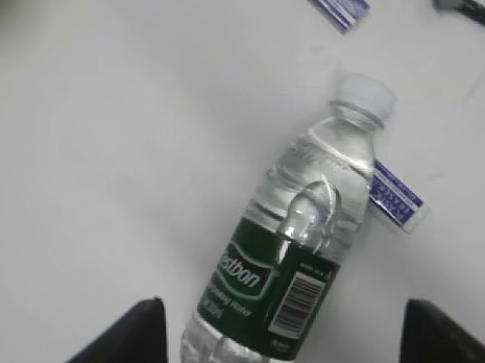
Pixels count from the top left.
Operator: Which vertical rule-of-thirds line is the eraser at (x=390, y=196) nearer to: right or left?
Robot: Right.
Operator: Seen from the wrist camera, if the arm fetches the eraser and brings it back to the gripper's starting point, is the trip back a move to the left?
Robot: Yes.
